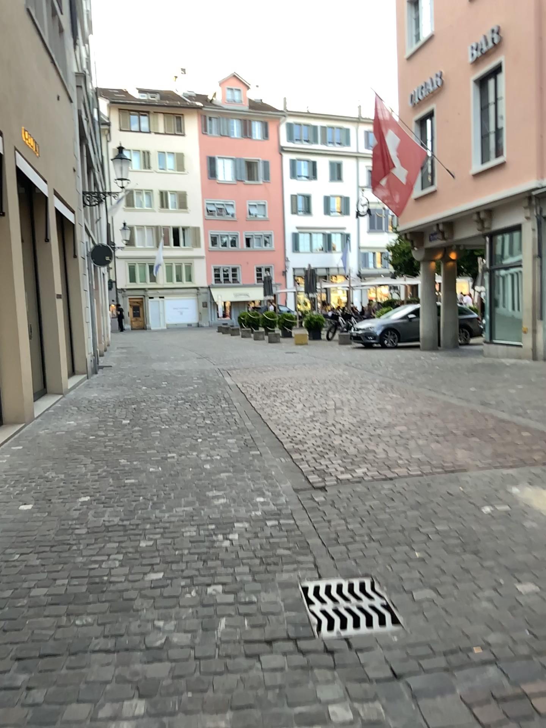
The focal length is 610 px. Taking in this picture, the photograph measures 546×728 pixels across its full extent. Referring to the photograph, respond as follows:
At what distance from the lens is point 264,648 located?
2379mm

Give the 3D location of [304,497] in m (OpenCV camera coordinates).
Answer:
(0.23, 1.00, 4.29)

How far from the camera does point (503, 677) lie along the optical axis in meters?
2.15

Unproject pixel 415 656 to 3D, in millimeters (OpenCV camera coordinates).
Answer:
(547, 1147, 2311)

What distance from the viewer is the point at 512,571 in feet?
9.70

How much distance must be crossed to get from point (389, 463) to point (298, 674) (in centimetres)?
288

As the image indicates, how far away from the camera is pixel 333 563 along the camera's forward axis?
321cm

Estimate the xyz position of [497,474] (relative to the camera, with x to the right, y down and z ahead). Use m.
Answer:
(1.67, 0.88, 4.50)

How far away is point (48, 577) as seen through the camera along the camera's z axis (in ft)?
9.95

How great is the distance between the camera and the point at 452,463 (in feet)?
15.9

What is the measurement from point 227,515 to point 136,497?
2.51ft

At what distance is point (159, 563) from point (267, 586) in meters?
0.63

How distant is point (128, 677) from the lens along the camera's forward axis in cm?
219

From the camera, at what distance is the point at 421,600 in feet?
9.06

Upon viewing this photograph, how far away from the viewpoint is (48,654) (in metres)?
2.34

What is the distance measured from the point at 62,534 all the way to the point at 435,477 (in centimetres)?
265
